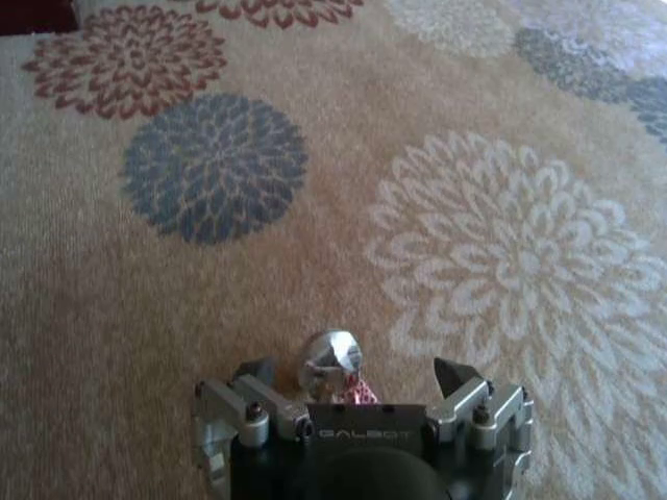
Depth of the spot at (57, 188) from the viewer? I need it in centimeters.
40.2 cm.

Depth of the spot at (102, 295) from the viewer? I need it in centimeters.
34.0 cm.

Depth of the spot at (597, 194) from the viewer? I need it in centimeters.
53.9 cm.

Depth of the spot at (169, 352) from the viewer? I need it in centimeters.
31.9 cm.

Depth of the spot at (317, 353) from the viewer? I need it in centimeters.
28.4 cm.

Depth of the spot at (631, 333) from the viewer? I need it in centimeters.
40.2 cm.

